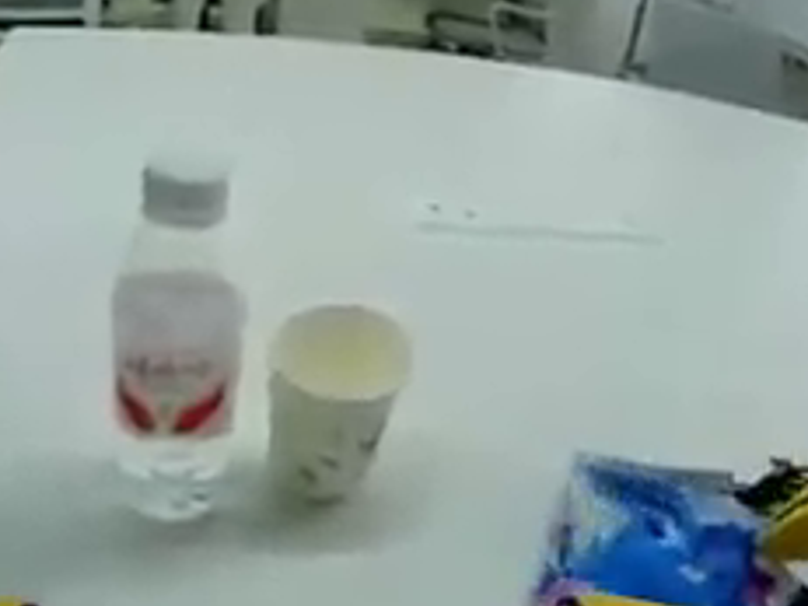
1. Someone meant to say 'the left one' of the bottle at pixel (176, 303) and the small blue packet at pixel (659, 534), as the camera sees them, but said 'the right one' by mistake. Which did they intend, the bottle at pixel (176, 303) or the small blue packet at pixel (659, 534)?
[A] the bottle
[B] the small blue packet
A
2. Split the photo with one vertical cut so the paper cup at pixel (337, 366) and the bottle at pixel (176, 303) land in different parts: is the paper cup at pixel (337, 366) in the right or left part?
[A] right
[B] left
A
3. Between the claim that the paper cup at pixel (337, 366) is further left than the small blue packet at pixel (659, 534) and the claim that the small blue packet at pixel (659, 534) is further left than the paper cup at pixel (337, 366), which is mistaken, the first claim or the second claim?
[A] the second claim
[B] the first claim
A
